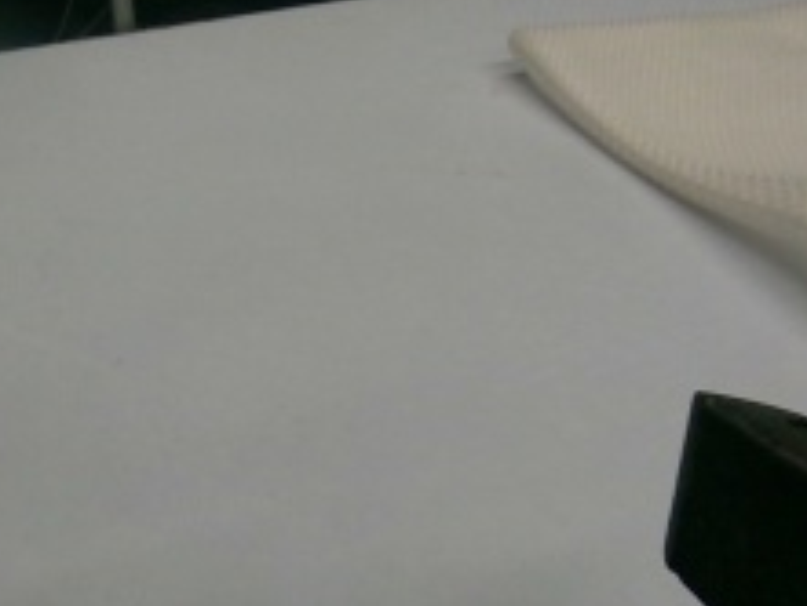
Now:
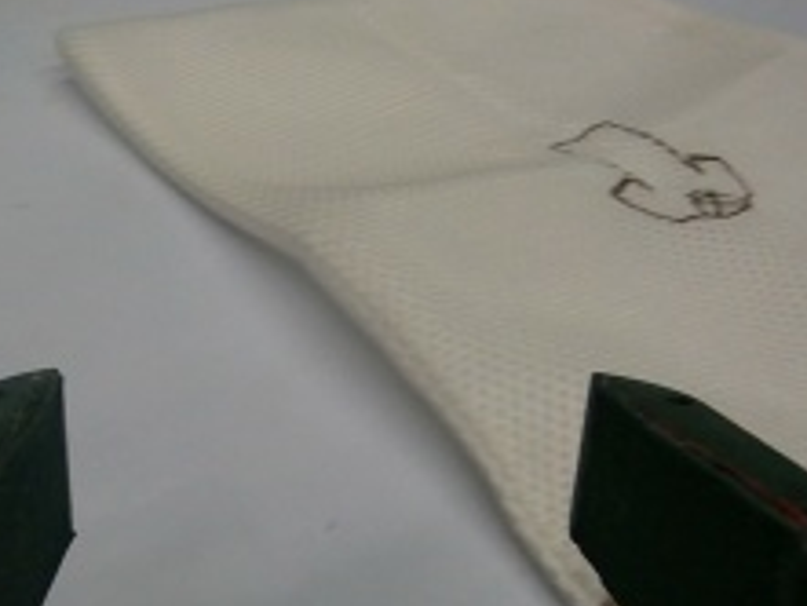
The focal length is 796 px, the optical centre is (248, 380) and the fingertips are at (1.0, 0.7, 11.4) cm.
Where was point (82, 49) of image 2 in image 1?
[537, 47]
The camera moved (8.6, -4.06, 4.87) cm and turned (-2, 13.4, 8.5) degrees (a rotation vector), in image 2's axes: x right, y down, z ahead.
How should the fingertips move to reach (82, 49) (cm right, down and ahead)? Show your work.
In image 1: (537, 47)
Lens distortion: small
Without the rotation = (537, 47) rotated by (2, -13.4, -8.5) degrees = (291, 6)
Shift in x = 291 - 82 = 209 px
Pixels from centre = 291 - 248 = 43 px
Depth = (focal length * move right - pixels from centre * move ahead) / shift = (796 * 8.6 - 43 * 4.87) / 209 = (6845.6 - 209.41) / 209 = 6636.19 / 209 = 31.8 cm
Right of the camera = (x - centre x) * depth / focal length = (82 - 248) * 31.8 / 796 = -6.6 cm
Down from the camera = (y - centre y) * depth / focal length = (49 - 380) * 31.8 / 796 = -13.2 cm
From the fingertips = (right, down, depth) - fingertips = (-6.6, -13.2, 31.8) - (1.0, 0.7, 11.4) = (-7.6, -13.9, 20.4) cm
Between the fingers? no
